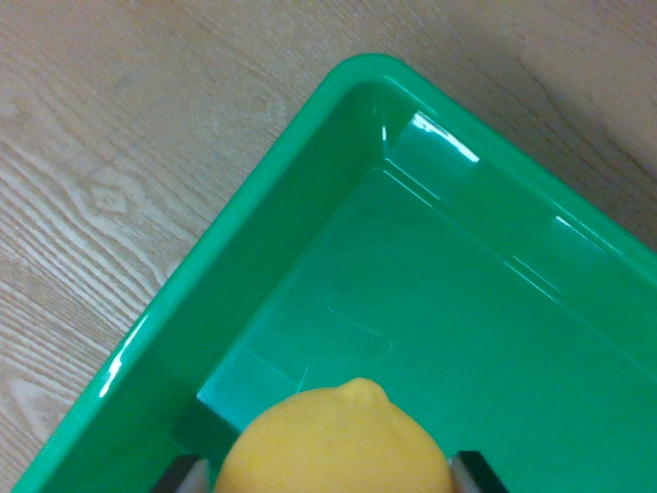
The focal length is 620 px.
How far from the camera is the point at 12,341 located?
43.6cm

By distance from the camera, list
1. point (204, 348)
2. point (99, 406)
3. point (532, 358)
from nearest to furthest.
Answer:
point (99, 406) < point (204, 348) < point (532, 358)

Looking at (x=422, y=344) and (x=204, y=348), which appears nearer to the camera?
(x=204, y=348)

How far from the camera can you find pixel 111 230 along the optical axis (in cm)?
42.4

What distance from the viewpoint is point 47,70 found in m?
0.42

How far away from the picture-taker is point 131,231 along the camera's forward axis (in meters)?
0.42

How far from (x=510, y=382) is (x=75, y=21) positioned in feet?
1.21

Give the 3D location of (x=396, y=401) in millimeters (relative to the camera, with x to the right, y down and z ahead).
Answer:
(42, 97, 414)

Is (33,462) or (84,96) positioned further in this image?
(84,96)

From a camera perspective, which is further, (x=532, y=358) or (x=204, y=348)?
(x=532, y=358)

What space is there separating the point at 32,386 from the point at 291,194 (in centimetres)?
25.9

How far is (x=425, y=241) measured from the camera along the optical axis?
1.333 ft

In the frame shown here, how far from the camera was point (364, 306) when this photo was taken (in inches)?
16.23

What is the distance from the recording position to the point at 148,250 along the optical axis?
1.386 feet

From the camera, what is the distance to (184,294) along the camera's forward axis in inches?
11.17

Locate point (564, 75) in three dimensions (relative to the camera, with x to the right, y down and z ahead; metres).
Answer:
(0.144, -0.111, 0.395)

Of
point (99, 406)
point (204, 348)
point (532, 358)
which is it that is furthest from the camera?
point (532, 358)

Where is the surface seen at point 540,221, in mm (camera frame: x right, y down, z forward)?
(101, -16, 307)

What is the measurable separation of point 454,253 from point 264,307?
0.13 metres

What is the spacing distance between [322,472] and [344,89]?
19.0 centimetres

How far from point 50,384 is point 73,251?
94 millimetres

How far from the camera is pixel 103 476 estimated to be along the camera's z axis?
0.37 meters

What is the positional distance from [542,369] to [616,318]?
0.06m
